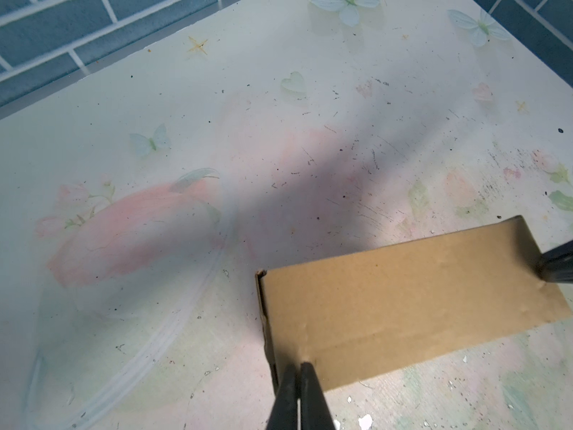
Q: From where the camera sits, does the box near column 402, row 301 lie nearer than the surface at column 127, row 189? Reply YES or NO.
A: YES.
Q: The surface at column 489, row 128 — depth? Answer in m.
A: Maybe 0.357 meters.
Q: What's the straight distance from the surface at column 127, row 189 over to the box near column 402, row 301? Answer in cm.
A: It's about 29.0 centimeters.
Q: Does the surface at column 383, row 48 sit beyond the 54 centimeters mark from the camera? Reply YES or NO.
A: NO.
